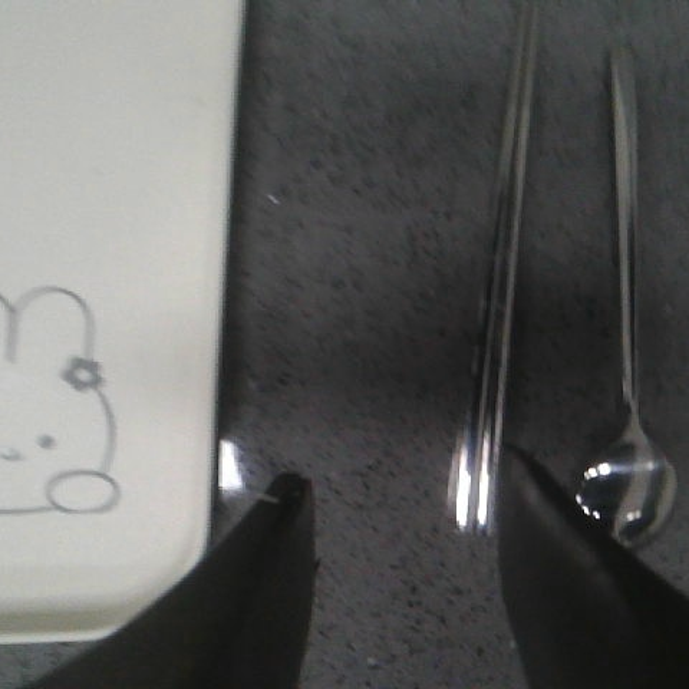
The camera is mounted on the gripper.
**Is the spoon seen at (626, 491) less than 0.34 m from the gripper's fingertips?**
yep

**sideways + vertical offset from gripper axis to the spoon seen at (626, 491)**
right by 0.077 m, down by 0.071 m

